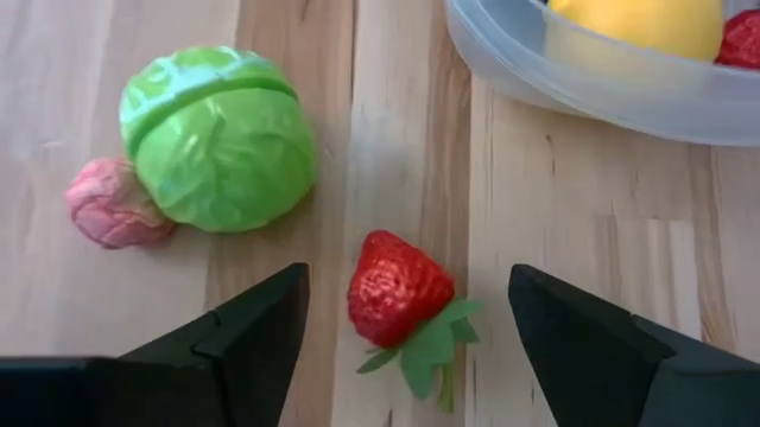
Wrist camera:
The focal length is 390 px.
In end-effector terms, how much left/right and up/down until the tool tip points at the green cabbage, in mm? A rough figure will do. Answer in JSON. Use signs: + is right and up.
Answer:
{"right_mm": -48, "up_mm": 38}
How far off is the red strawberry from the hand's fingertips, in mm? A rough figure will do. Answer in JSON.
Answer:
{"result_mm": 13}
